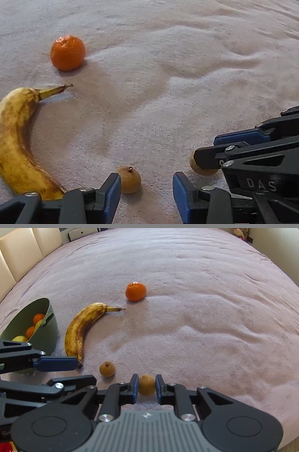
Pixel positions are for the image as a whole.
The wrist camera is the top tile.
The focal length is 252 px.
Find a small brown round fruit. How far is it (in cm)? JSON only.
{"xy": [129, 178], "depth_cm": 21.2}
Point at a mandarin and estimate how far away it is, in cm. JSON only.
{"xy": [68, 52], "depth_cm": 29.5}
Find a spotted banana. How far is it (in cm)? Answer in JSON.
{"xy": [13, 143], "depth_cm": 20.5}
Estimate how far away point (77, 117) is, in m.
0.267
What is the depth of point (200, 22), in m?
0.423
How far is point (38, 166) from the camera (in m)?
0.207
